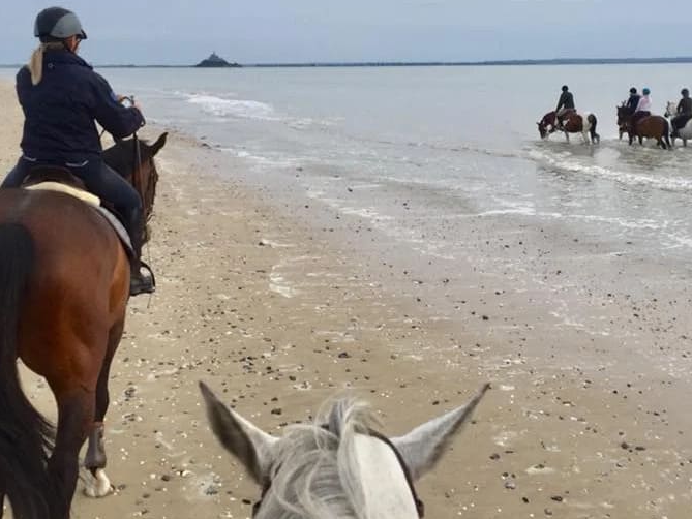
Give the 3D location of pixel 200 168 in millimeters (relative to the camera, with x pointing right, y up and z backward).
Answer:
(-3683, 2311, -19746)

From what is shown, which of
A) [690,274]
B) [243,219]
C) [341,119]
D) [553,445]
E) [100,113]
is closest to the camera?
[100,113]

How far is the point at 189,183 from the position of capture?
16758mm

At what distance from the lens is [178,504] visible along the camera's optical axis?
438cm

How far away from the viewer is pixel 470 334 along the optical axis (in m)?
7.25

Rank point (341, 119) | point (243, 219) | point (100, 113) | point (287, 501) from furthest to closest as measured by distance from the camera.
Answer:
point (341, 119) → point (243, 219) → point (100, 113) → point (287, 501)

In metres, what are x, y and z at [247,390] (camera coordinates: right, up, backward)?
(-0.75, -1.00, -5.91)

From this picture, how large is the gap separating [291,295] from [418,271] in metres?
1.84

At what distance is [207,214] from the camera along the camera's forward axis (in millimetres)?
13033

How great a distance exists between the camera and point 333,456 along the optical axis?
1609 mm

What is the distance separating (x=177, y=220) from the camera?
12453mm

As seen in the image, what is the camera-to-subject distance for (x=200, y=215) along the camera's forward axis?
12.9m

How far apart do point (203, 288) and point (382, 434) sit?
7.03m

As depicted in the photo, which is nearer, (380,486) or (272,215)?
(380,486)

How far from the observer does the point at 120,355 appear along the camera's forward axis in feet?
21.8

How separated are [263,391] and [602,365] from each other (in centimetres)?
287

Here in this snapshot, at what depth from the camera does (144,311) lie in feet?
25.8

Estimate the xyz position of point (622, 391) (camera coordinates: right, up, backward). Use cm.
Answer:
(215, -103, -599)

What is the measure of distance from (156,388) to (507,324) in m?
3.43

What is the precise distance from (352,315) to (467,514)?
3611 millimetres

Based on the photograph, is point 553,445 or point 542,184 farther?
point 542,184

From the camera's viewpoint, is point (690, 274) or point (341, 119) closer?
point (690, 274)

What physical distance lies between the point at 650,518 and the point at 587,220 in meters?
9.45
